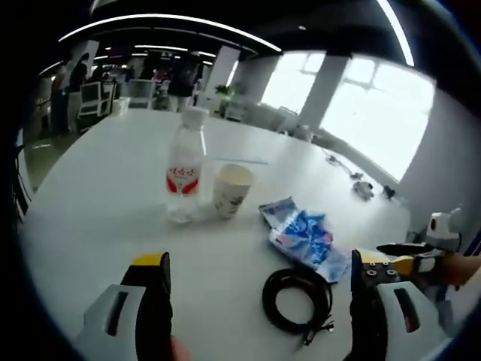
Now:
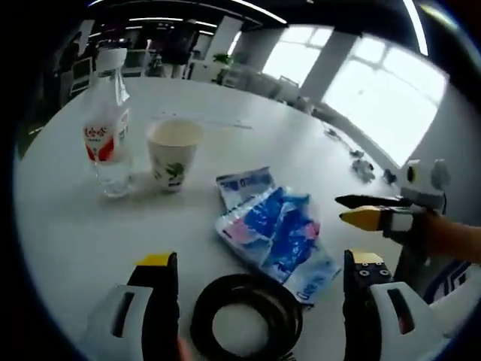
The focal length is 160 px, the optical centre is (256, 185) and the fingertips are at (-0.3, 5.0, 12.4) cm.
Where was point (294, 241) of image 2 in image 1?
[317, 246]
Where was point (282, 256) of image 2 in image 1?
[312, 255]
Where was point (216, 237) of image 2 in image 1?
[267, 246]
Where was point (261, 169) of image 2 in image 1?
[288, 198]
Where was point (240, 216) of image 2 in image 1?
[283, 231]
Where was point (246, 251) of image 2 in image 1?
[292, 252]
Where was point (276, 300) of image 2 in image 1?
[313, 283]
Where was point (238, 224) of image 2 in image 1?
[284, 235]
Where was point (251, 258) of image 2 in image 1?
[295, 256]
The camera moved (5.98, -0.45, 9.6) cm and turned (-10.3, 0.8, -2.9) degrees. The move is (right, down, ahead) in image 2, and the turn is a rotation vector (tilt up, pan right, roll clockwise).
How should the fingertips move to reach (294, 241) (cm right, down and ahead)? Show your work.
Match in image 1: (317, 246)
Lens distortion: too large to triangulate
Depth by eye ≈ 19.8 cm
Right of the camera ≈ 5.1 cm
Down from the camera ≈ 7.4 cm
From the fingertips = (right, down, depth) - fingertips = (5.1, 7.4, 19.8) - (-0.3, 5.0, 12.4) = (5.4, 2.4, 7.4) cm
Between the fingers? no
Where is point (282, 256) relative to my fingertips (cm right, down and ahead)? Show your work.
Match in image 1: (312, 255)
Lens distortion: too large to triangulate
Depth by eye ≈ 17.3 cm
Right of the camera ≈ 3.1 cm
Down from the camera ≈ 8.3 cm
From the fingertips = (right, down, depth) - fingertips = (3.1, 8.3, 17.3) - (-0.3, 5.0, 12.4) = (3.4, 3.3, 4.9) cm
Between the fingers? no
